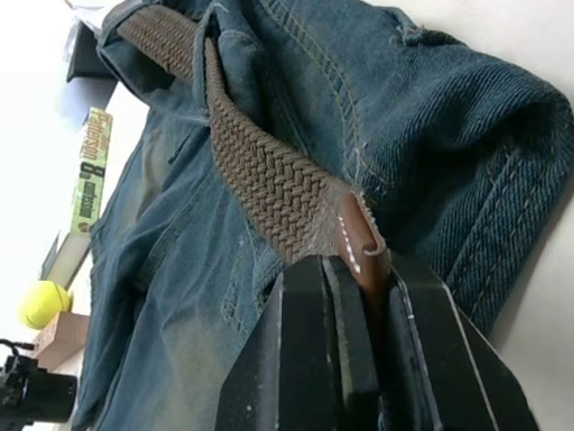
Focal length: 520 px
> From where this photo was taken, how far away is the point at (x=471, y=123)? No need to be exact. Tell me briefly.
I'd estimate 120 mm.
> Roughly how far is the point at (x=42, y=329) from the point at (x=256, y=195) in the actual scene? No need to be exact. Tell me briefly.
Roughly 622 mm.
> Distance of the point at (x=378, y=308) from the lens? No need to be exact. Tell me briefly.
Maybe 77 mm.
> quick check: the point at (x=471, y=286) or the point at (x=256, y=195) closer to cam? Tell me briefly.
Looks like the point at (x=471, y=286).
